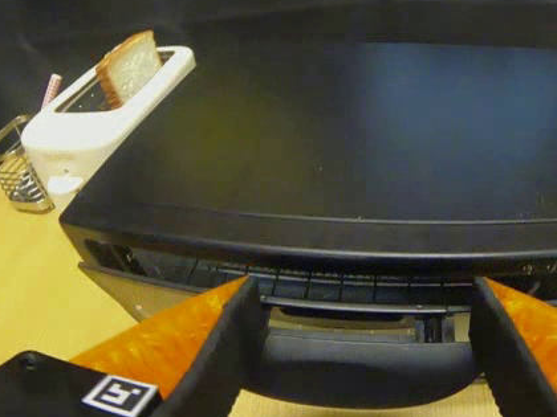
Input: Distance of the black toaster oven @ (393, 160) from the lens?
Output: 18.7 centimetres
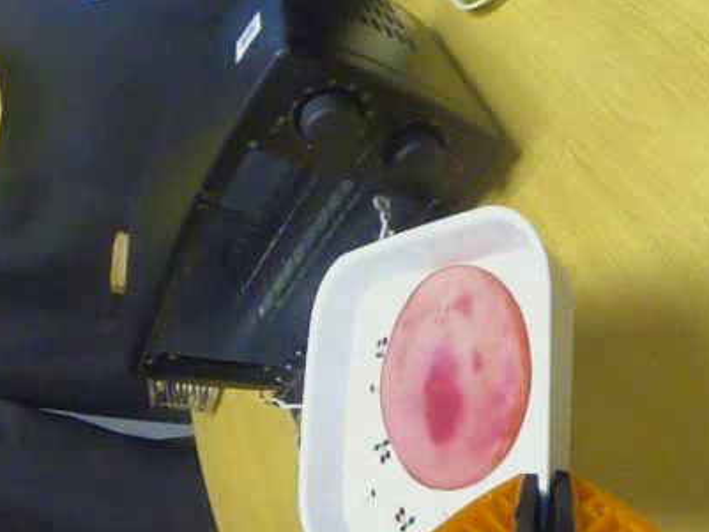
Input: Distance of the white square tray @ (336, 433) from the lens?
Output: 24.4 centimetres
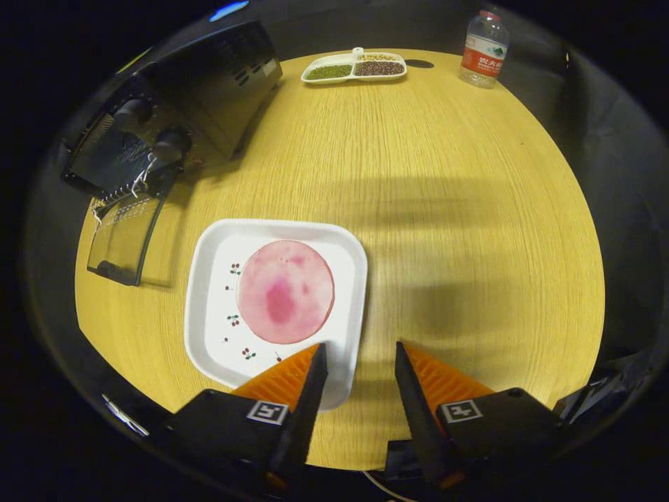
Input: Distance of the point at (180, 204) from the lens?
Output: 22.6 centimetres
